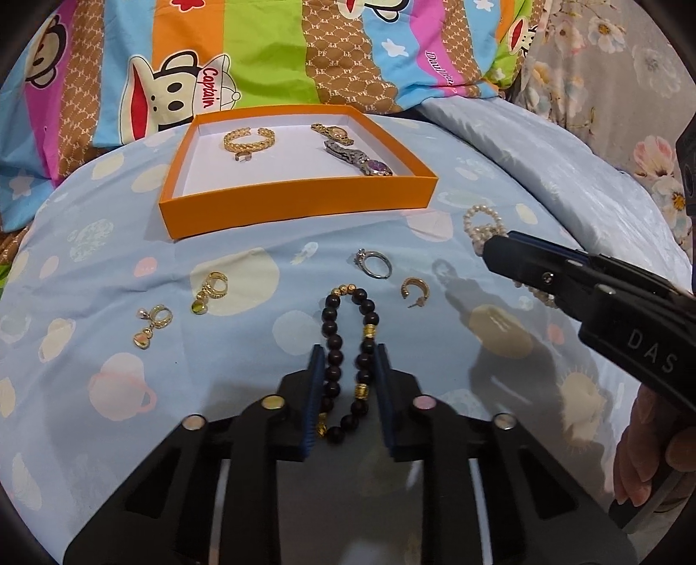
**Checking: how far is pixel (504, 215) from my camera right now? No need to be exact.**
24 cm

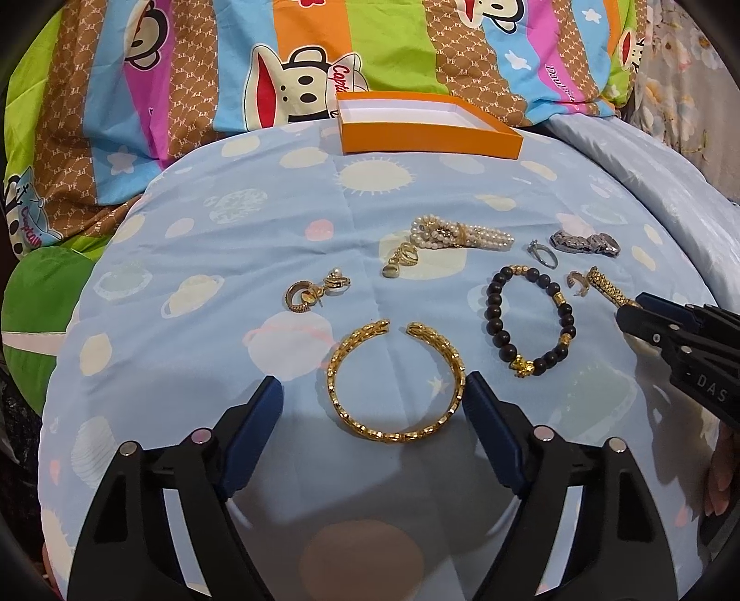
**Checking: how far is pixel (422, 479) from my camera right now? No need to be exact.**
9 cm

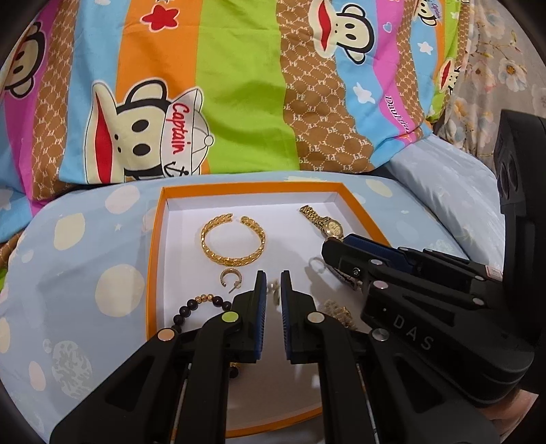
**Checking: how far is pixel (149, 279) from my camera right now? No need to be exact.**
12 cm

